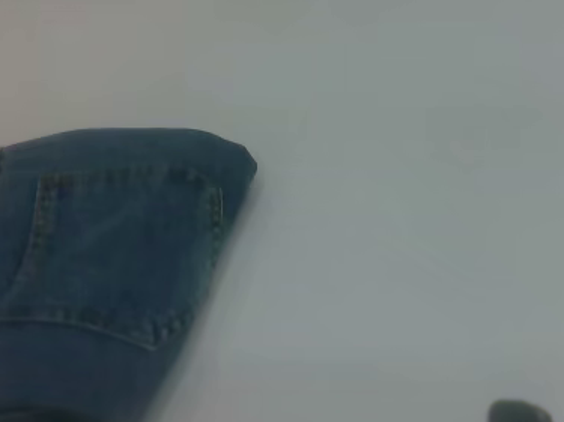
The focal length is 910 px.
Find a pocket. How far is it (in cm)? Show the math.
Location: (125, 241)
Edges: (31, 237), (212, 265)
Size in the image = √((212 - 31)² + (265 - 237)²) = 183 px
Actual size ≈ 10.3 cm
Depth = focal length · actual size / size in the image = 910 · 10.3 / 183 = 51.2 cm
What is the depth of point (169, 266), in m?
0.52
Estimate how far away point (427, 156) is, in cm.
62.0
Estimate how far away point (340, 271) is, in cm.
56.4
